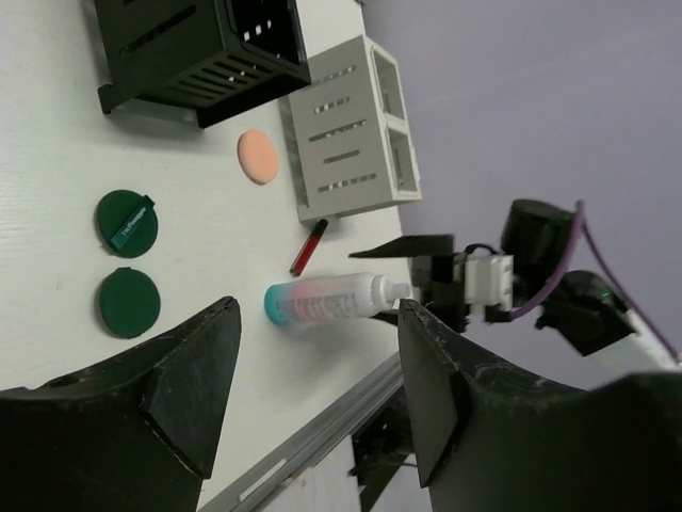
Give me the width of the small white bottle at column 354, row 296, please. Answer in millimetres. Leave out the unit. 41
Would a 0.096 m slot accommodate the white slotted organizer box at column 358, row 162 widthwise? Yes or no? no
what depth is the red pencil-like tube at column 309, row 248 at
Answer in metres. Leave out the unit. 0.530
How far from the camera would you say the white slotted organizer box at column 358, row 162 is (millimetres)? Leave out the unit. 485
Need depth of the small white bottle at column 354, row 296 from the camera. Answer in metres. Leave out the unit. 0.399
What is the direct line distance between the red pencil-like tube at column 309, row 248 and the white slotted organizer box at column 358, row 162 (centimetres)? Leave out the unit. 12.3
